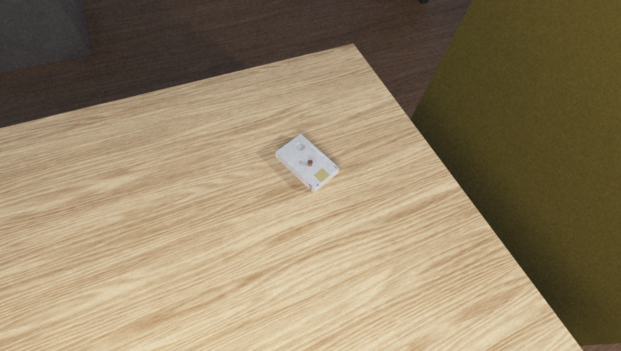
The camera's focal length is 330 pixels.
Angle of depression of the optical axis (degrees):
59
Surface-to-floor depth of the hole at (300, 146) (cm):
0.3
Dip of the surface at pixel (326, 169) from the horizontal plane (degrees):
0
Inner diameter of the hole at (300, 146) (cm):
1.5
